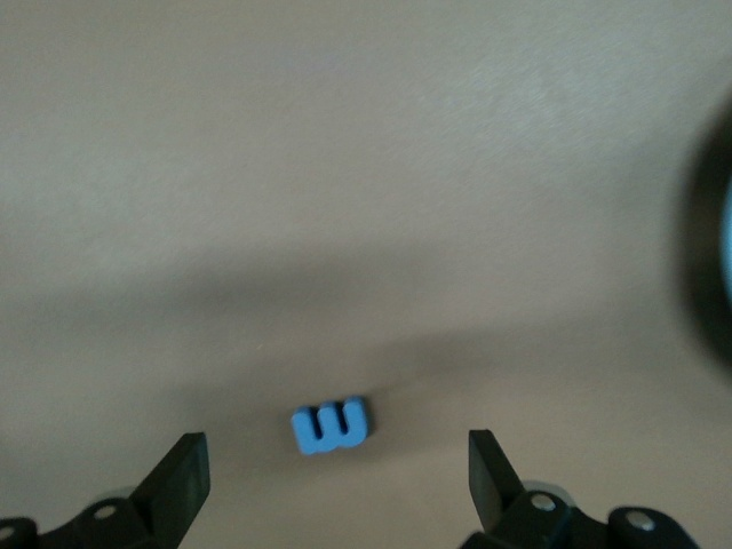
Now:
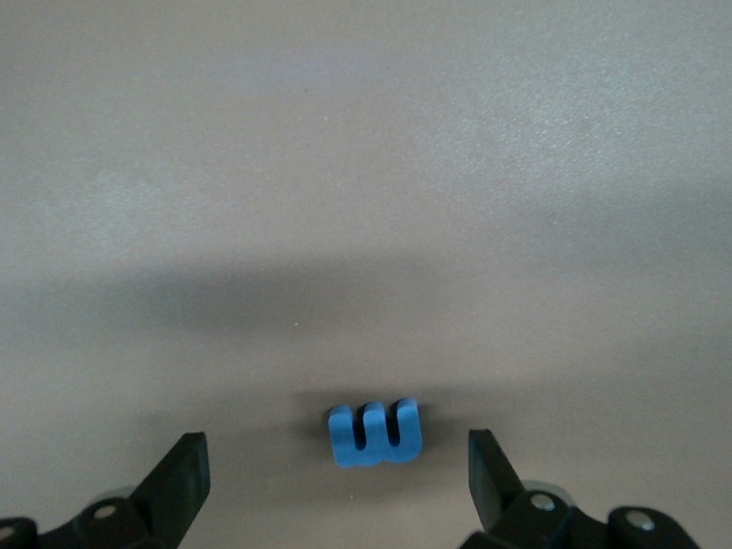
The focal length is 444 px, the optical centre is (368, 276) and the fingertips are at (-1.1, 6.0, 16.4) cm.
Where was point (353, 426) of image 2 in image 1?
[312, 421]
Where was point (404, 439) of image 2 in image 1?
[352, 428]
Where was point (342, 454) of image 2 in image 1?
[305, 444]
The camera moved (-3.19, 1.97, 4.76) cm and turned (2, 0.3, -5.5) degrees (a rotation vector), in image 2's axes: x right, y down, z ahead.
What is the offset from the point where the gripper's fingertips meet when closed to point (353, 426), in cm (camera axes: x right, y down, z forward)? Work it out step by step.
Same point in image 1: (312, 421)
Lens distortion: small
Without the rotation = (312, 421) rotated by (-2, -0.3, 5.5) degrees = (294, 432)
Shift in x = 294 - 353 = -59 px
Pixels from centre = 294 - 368 = -74 px
Depth = (focal length · move right - pixels from centre · move ahead) / shift = (444 · (-3.19) - (-74) · 4.76) / (-59) = (-1416.36 - (-352.24)) / (-59) = -1064.12 / (-59) = 18.0 cm
Right of the camera = (x - centre x) · depth / focal length = (353 - 368) · 18.0 / 444 = -0.6 cm
Down from the camera = (y - centre y) · depth / focal length = (426 - 276) · 18.0 / 444 = 6.1 cm
From the fingertips = (right, down, depth) - fingertips = (-0.6, 6.1, 18.0) - (-1.1, 6.0, 16.4) = (0.5, 0.1, 1.6) cm
Between the fingers? no
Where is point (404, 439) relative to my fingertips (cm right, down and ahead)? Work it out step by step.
Same point in image 1: (352, 428)
Lens distortion: small
Without the rotation = (352, 428) rotated by (-2, -0.3, 5.5) degrees = (334, 443)
Shift in x = 334 - 404 = -70 px
Pixels from centre = 334 - 368 = -34 px
Depth = (focal length · move right - pixels from centre · move ahead) / shift = (444 · (-3.19) - (-34) · 4.76) / (-70) = (-1416.36 - (-161.84)) / (-70) = -1254.52 / (-70) = 17.9 cm
Right of the camera = (x - centre x) · depth / focal length = (404 - 368) · 17.9 / 444 = 1.5 cm
Down from the camera = (y - centre y) · depth / focal length = (439 - 276) · 17.9 / 444 = 6.6 cm
From the fingertips = (right, down, depth) - fingertips = (1.5, 6.6, 17.9) - (-1.1, 6.0, 16.4) = (2.6, 0.6, 1.5) cm
Between the fingers? no
